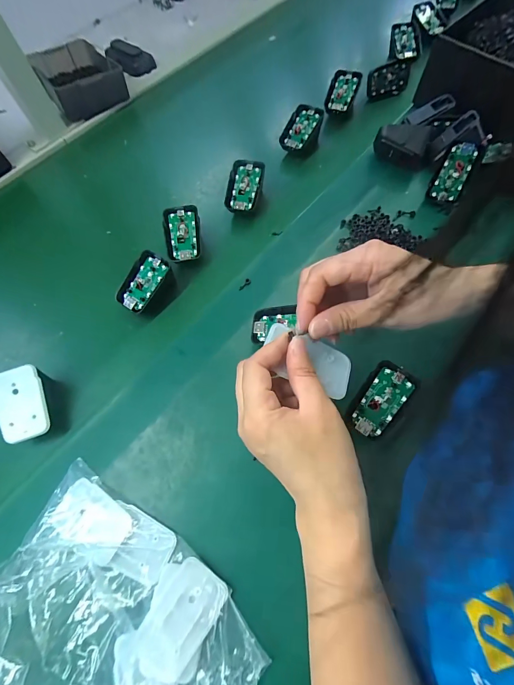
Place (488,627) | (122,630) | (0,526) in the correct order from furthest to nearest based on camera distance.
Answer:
(0,526), (122,630), (488,627)

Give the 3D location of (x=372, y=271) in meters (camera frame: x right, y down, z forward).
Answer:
(0.077, -0.048, 0.217)

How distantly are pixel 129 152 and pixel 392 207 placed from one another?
47.9 cm

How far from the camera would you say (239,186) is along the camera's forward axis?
0.425 metres

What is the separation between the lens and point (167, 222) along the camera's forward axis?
39.6 cm

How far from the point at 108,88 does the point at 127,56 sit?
0.122m

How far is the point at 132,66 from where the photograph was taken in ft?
1.899

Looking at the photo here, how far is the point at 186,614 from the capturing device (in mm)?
246

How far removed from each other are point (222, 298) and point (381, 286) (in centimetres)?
20.5

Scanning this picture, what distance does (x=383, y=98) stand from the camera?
530mm

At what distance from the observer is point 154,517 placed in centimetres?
28.3

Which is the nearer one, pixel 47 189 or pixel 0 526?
pixel 0 526

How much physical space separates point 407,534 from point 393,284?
18.2 centimetres

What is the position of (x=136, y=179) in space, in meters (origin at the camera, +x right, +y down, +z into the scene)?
(-0.234, -0.316, 0.626)

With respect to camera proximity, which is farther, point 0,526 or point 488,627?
point 0,526

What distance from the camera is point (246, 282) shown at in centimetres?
38.1

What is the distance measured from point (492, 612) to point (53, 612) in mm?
306

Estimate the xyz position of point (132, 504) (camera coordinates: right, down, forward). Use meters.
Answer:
(-0.111, 0.144, 0.288)

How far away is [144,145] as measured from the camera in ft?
2.016

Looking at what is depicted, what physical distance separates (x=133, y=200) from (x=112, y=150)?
89mm

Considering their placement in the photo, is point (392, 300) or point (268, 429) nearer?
point (268, 429)

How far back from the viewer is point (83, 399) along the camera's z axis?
350 millimetres

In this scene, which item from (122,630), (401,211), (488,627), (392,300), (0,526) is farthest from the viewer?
(401,211)
